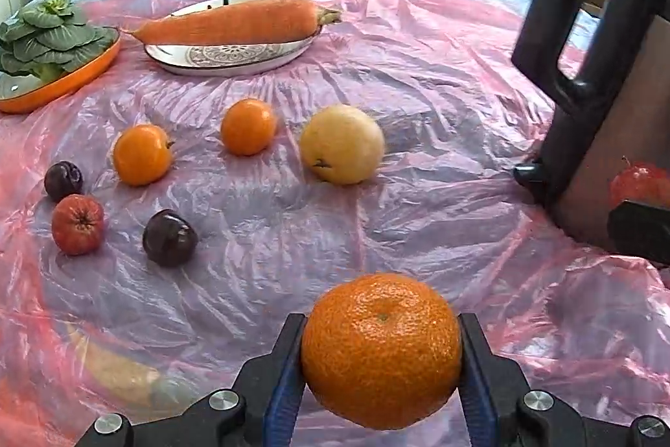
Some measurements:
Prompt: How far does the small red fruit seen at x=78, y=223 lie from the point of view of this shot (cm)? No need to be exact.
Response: The small red fruit seen at x=78, y=223 has a depth from the camera of 17 cm.

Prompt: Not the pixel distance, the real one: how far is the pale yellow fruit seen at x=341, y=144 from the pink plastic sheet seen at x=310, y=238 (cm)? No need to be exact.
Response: As the crow flies, the pale yellow fruit seen at x=341, y=144 to the pink plastic sheet seen at x=310, y=238 is 6 cm.

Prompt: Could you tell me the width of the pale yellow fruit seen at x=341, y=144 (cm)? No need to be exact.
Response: Measured across, the pale yellow fruit seen at x=341, y=144 comes to 5 cm.

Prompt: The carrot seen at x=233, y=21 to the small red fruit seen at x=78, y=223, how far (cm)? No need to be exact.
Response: The actual distance between the carrot seen at x=233, y=21 and the small red fruit seen at x=78, y=223 is close to 25 cm.

